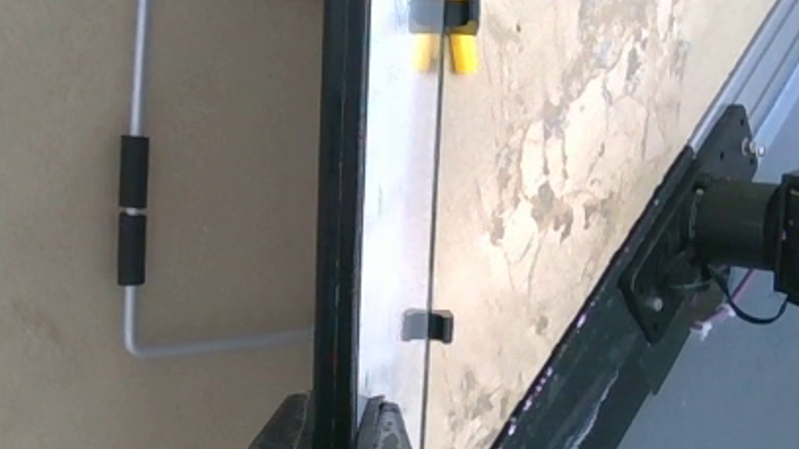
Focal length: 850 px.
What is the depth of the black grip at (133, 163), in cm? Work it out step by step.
Physical size ≈ 2.6 cm
Edges: (132, 206), (135, 136)
Apparent size = √((135 − 132)² + (206 − 136)²) = 70 px
Depth = focal length × physical size ÷ apparent size = 850 × 2.6 ÷ 70 = 31.6 cm
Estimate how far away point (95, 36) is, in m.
0.29
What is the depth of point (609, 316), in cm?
57.2
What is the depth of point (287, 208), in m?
0.37
